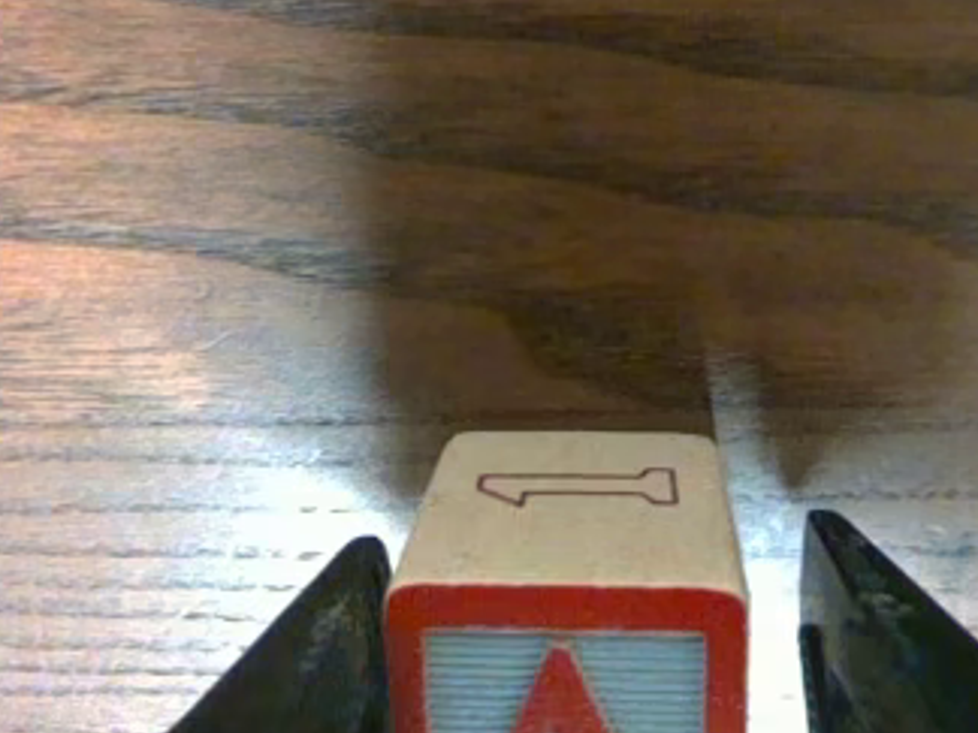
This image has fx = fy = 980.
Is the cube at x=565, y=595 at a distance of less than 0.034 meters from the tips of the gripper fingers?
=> Yes
